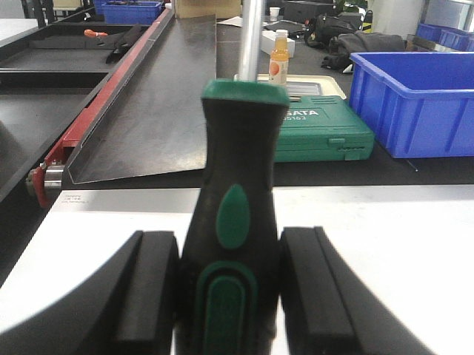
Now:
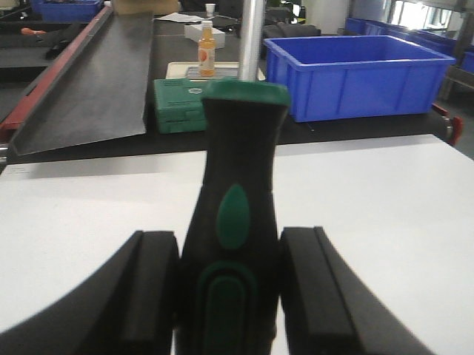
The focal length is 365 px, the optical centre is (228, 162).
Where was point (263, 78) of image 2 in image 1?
[343, 97]
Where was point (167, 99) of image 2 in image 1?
hidden
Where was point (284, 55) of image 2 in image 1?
[381, 75]
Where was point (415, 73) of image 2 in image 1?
out of view
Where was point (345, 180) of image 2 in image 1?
[467, 245]
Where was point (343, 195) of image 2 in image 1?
[468, 268]
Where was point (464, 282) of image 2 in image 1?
out of view
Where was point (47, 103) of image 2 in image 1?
[107, 120]
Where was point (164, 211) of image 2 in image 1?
hidden
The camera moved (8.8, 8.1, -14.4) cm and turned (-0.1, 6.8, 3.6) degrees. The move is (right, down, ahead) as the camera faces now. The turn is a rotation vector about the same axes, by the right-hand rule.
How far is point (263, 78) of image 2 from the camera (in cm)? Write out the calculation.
In image 1: (343, 97)
Lens distortion: small
With the camera's turn undone = (343, 97) rotated by (0.1, -6.8, -3.6) degrees = (293, 93)
Shift in x = 293 − 263 = 30 px
Pixels from centre = 293 − 228 = 65 px
Depth = (focal length × move right − pixels from centre × move ahead) / shift = (365 × 8.8 − 65 × (-14.4)) / 30 = (3212 − (-936)) / 30 = 4148 / 30 = 138.3 cm
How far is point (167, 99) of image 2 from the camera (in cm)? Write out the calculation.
In image 1: hidden, so can't triangulate
Depth ≈ 100.7 cm
